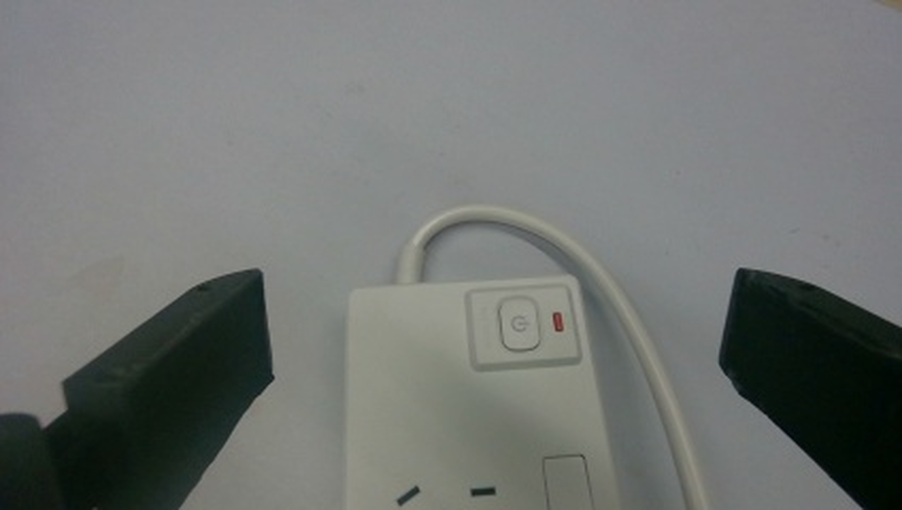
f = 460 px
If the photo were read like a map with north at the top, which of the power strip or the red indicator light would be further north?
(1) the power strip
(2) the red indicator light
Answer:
2
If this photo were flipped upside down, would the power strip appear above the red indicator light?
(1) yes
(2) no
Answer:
1
